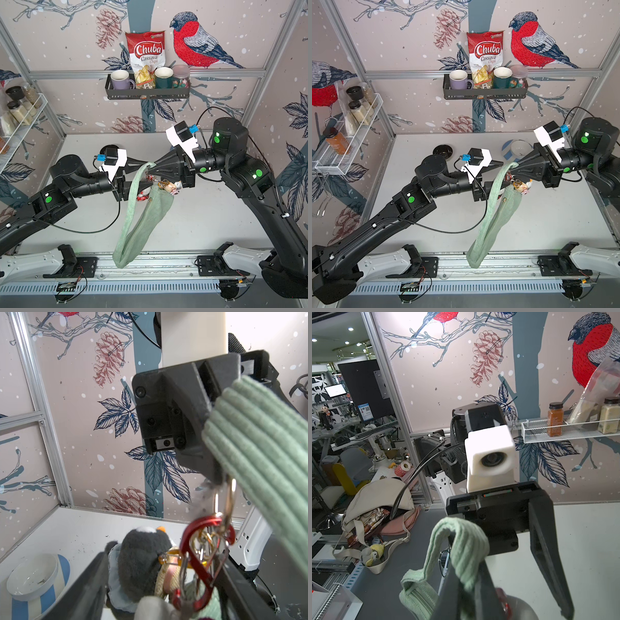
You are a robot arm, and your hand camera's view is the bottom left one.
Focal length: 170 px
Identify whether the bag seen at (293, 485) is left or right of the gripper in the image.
Right!
